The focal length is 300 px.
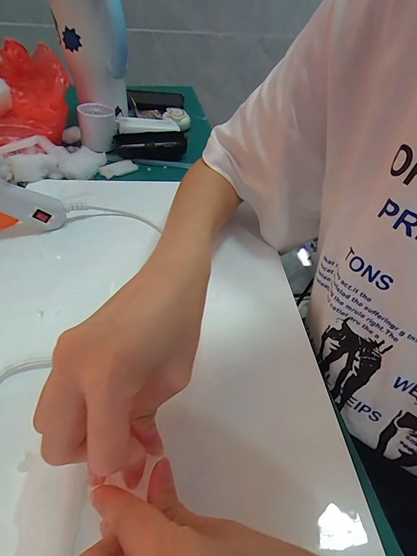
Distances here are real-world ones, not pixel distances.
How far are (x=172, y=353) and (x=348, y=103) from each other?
0.640 ft

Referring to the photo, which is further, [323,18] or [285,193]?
[285,193]

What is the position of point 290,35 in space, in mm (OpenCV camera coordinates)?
(282, -832, 1038)

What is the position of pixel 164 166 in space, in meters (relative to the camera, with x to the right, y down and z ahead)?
(-0.067, -0.169, 0.458)

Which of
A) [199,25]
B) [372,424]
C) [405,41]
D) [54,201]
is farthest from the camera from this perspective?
[199,25]

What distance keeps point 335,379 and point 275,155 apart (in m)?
0.194

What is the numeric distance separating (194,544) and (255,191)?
258 millimetres

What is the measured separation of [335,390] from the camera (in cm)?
26.1

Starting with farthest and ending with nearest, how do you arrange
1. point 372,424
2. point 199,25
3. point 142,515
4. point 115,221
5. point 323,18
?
point 199,25
point 115,221
point 372,424
point 323,18
point 142,515

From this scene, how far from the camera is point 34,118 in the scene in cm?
40.5

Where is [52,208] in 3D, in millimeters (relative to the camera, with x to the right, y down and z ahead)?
(-163, -72, 316)

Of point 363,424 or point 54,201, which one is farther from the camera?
point 54,201

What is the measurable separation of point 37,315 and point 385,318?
0.910 feet

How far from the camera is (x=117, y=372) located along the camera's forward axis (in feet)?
0.405

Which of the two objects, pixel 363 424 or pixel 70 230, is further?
pixel 70 230

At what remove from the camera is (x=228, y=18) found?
0.926 meters

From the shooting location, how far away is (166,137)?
1.588 feet

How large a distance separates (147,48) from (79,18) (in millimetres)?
506

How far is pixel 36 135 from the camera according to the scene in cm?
40.2

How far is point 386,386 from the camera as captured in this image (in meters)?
0.238

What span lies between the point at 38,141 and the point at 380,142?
405 millimetres

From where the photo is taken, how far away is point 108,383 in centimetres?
12.1

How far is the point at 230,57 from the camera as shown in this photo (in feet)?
3.345
